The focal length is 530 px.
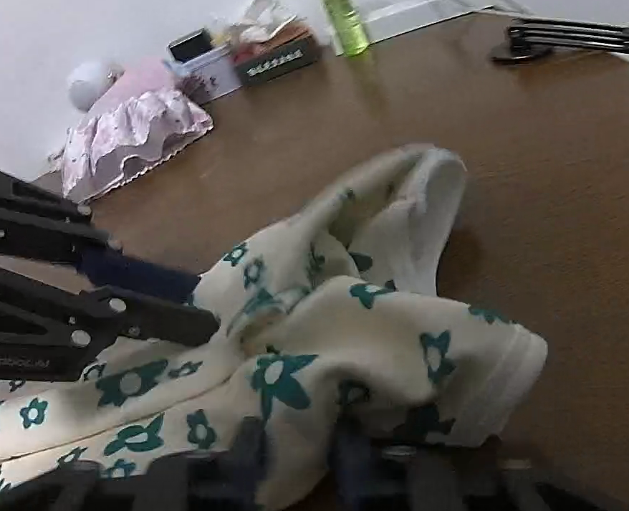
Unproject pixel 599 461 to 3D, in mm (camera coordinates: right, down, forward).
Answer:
(82, 56, 128)

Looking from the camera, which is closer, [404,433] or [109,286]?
[404,433]

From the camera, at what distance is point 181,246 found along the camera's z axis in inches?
13.75

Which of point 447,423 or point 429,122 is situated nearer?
point 447,423

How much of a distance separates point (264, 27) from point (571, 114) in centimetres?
46.1

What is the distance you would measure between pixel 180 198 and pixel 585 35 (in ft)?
1.22

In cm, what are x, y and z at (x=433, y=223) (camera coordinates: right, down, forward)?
(4.5, -1.2, 19.8)

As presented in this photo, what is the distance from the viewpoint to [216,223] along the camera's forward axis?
0.36 metres

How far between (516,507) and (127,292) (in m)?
0.18

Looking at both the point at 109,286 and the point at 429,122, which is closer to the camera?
the point at 109,286

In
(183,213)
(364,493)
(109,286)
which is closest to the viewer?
(364,493)

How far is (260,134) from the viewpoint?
0.48 meters

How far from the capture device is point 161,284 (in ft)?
0.79

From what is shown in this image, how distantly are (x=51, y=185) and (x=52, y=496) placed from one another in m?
0.73

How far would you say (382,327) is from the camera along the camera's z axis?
133 mm

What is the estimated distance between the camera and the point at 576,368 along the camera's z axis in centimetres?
15.8

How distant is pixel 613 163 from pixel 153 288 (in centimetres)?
24.1

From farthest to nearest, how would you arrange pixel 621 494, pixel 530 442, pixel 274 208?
pixel 274 208 > pixel 530 442 > pixel 621 494

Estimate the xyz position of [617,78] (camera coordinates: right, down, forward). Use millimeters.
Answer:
(220, -134, 330)

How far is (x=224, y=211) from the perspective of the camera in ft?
1.22

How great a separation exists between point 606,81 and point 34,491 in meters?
0.40

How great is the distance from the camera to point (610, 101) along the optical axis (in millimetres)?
305

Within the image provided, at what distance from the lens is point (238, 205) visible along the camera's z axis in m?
0.37
